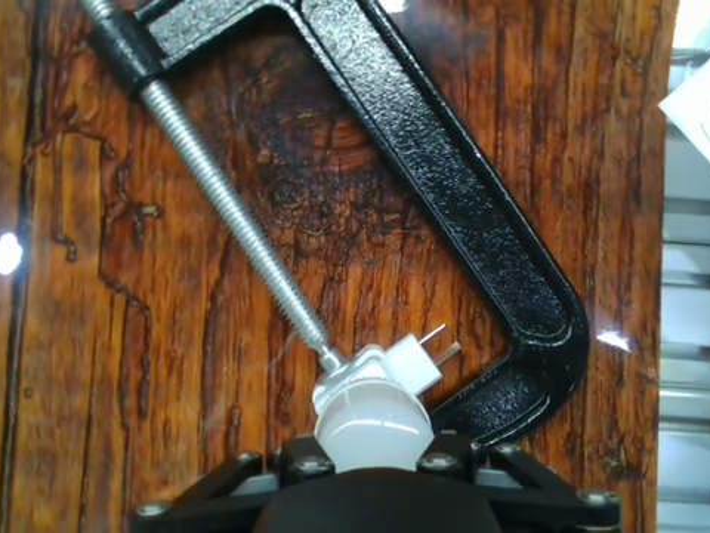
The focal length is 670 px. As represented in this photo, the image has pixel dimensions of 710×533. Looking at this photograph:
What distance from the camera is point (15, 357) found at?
374mm

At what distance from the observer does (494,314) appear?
35.5 centimetres

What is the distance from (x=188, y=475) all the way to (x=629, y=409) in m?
0.24

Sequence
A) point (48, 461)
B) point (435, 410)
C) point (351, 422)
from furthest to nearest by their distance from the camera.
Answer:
point (48, 461) → point (435, 410) → point (351, 422)

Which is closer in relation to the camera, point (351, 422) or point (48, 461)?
point (351, 422)

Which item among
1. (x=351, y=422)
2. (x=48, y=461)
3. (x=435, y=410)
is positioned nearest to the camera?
(x=351, y=422)

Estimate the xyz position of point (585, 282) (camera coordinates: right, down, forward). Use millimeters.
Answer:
(126, 9, 361)

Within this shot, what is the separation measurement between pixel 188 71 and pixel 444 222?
15.9 centimetres

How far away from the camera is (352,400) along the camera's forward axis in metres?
0.26

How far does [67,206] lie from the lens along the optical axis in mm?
370

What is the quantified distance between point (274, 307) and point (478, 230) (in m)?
0.12

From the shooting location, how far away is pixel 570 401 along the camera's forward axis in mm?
363

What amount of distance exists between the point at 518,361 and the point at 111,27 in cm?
26.7

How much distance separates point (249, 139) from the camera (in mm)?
365

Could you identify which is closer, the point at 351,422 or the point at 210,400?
the point at 351,422

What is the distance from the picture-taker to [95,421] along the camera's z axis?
373mm

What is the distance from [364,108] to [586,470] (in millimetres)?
230

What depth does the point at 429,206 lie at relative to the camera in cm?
35.1

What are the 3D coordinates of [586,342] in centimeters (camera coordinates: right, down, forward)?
(12.3, 4.1, 35.1)

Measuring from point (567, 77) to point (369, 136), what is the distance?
4.41 inches

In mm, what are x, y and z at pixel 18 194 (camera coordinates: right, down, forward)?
(-180, -39, 371)

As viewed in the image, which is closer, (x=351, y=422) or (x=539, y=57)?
(x=351, y=422)

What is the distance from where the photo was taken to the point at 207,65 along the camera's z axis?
1.193ft
